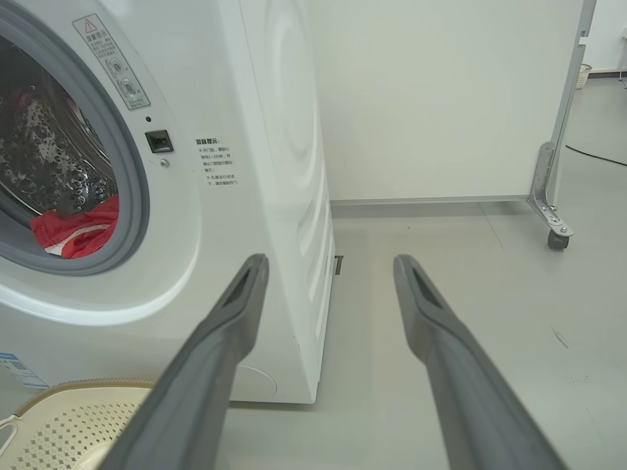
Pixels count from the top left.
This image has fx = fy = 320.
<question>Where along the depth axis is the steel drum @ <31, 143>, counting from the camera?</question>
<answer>58.1 centimetres</answer>
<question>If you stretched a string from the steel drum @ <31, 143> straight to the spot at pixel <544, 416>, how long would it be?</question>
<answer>98.1 centimetres</answer>
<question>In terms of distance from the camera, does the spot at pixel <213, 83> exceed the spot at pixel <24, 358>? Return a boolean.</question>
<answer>False</answer>
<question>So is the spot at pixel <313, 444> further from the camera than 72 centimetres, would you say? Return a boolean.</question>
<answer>False</answer>
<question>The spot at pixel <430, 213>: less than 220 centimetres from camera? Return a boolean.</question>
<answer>True</answer>
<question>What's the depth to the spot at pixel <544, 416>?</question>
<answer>48.1 centimetres</answer>
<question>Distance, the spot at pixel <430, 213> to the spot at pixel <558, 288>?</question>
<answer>42.4 centimetres</answer>
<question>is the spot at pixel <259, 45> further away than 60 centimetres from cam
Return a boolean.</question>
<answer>False</answer>
